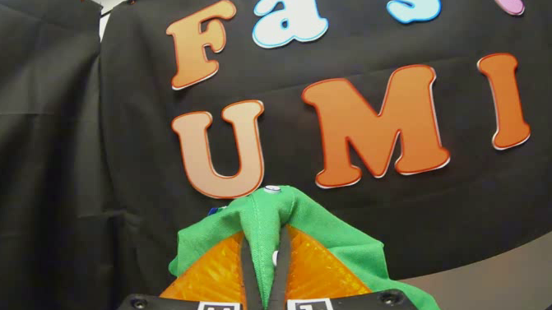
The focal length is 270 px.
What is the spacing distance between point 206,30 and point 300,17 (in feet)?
1.088

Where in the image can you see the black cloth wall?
[3,142]

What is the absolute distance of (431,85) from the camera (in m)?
0.618

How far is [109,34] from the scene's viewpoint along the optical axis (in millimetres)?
836

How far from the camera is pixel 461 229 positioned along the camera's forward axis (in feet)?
2.041

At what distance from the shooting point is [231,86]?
777 mm

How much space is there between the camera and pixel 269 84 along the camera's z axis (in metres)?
0.745

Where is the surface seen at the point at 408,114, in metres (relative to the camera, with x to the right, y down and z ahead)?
(0.357, -0.111, 0.642)

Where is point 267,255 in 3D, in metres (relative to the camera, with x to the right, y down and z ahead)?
(-0.003, 0.054, 0.116)

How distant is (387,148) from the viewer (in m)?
0.665

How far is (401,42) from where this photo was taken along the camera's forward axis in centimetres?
63.3

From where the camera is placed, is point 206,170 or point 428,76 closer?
point 428,76

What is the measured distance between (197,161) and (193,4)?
2.229ft

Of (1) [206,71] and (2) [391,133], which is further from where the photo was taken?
(1) [206,71]

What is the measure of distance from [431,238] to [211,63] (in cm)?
93.5

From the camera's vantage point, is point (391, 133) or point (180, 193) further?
point (180, 193)

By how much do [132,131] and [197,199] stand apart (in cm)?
36.3

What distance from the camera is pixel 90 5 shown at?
733 mm
